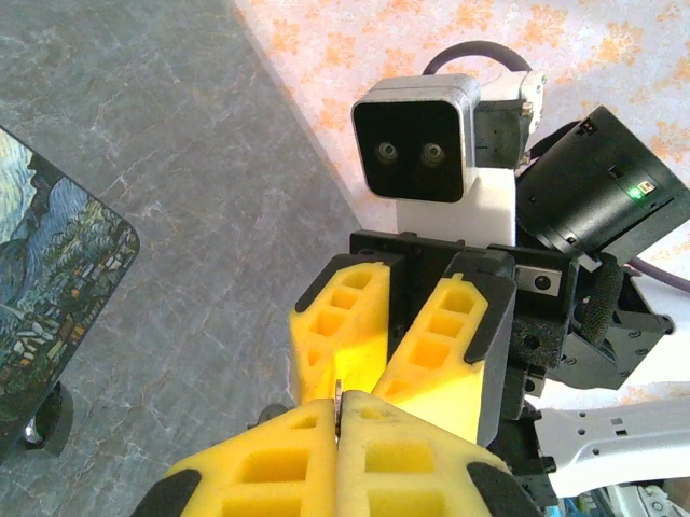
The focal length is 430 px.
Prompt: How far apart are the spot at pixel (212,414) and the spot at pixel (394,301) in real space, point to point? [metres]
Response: 0.197 metres.

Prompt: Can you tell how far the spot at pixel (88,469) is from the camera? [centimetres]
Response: 22.6 centimetres.

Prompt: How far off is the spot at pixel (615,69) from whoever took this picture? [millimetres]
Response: 540 millimetres.

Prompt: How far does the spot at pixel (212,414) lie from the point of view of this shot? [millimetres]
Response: 302 millimetres.

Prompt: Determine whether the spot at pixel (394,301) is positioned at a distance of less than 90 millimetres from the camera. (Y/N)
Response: N.

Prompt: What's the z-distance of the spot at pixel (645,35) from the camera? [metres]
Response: 0.519 metres.

